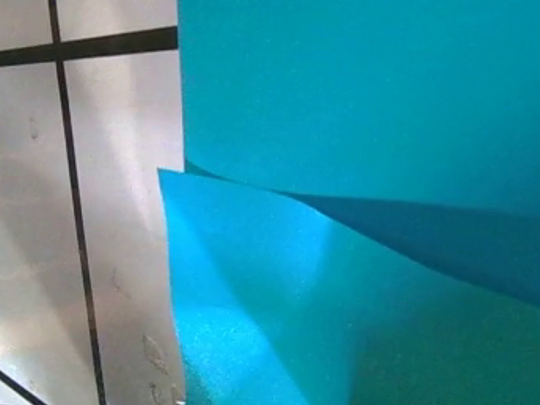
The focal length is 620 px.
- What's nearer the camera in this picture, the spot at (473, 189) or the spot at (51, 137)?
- The spot at (473, 189).
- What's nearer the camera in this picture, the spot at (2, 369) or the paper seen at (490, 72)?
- The paper seen at (490, 72).
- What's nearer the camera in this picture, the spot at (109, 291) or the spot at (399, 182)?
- The spot at (399, 182).
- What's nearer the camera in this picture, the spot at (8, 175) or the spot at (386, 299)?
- The spot at (386, 299).
